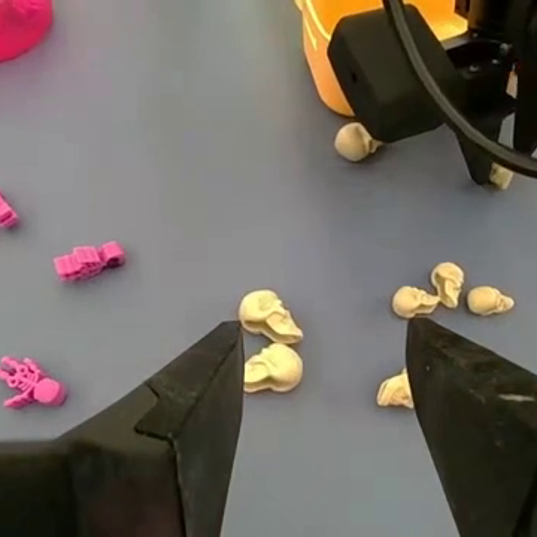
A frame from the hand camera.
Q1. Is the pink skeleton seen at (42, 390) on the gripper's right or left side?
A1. left

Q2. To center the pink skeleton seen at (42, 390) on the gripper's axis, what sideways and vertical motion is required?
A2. left by 4.6 inches, down by 2.9 inches

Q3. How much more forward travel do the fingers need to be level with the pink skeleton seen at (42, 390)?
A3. 3.5 inches

